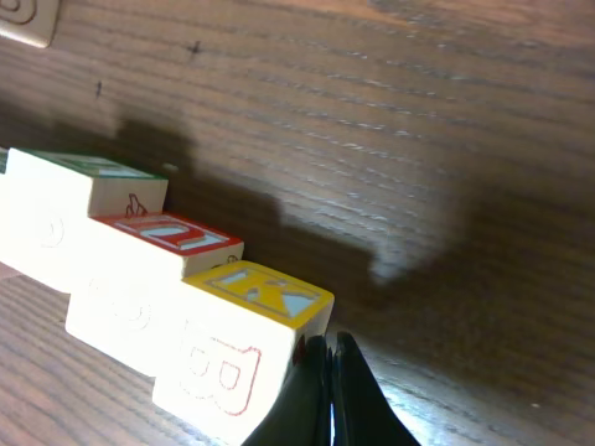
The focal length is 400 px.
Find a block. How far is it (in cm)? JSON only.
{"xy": [158, 248], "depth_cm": 8.9}
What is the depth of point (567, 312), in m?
0.09
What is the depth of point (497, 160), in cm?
9.3
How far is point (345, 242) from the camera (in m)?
0.11
